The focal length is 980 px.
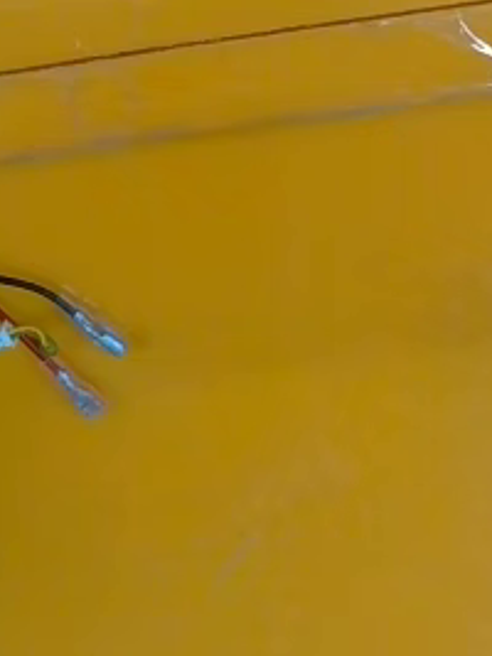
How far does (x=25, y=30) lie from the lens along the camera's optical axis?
160 millimetres

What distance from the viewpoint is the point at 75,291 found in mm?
247

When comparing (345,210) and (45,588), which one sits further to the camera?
(45,588)

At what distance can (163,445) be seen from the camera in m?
0.269

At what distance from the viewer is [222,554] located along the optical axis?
0.285 metres

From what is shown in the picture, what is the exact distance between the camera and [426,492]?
0.922ft

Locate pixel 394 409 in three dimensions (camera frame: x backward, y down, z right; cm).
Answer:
(-26.9, 2.1, 4.0)

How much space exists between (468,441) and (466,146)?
0.083m

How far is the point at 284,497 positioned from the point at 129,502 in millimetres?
43

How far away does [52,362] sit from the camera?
0.835 ft

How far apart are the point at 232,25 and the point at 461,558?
18.6 cm

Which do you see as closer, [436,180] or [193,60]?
[193,60]

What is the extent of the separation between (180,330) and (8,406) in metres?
0.051

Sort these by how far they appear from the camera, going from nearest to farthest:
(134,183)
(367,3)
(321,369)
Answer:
(367,3) < (134,183) < (321,369)

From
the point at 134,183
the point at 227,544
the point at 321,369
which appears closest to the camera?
the point at 134,183

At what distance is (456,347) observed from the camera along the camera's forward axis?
0.262 m

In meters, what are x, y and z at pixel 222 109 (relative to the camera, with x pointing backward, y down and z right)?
(-0.168, -0.038, -0.004)

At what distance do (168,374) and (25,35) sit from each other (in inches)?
4.66

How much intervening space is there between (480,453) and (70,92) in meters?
0.164

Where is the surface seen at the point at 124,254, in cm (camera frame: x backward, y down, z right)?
(-24.4, -1.9, -3.1)

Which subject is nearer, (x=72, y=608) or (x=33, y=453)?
(x=33, y=453)

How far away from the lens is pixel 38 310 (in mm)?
248

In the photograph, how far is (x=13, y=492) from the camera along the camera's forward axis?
27.2 cm
